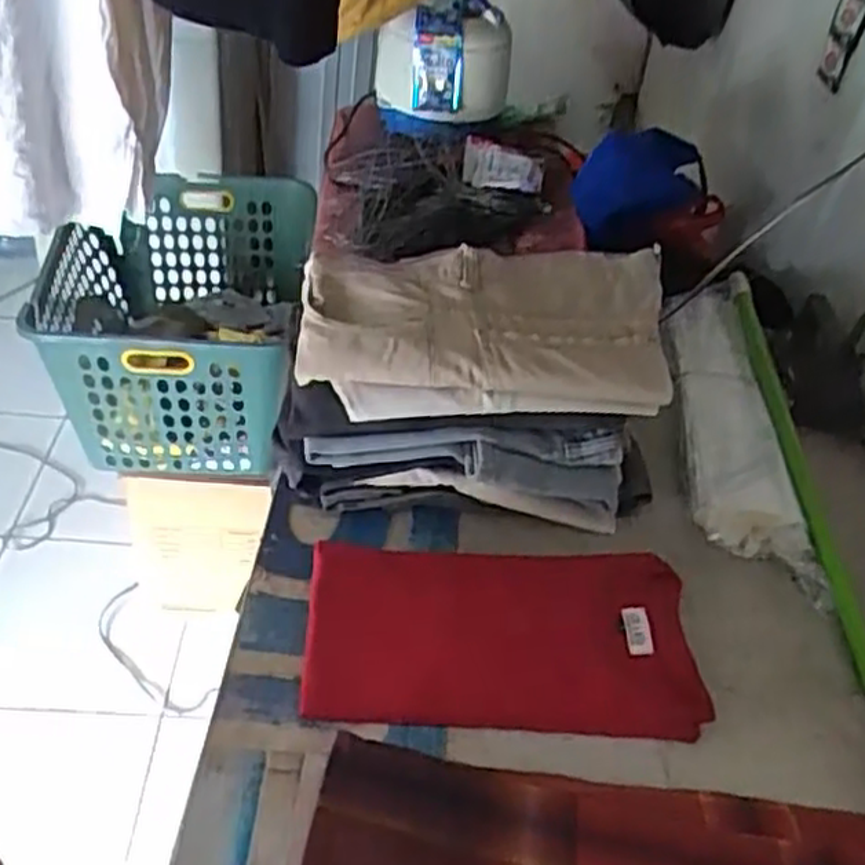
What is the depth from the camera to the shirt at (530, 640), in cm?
79.7
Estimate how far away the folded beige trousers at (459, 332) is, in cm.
88.3
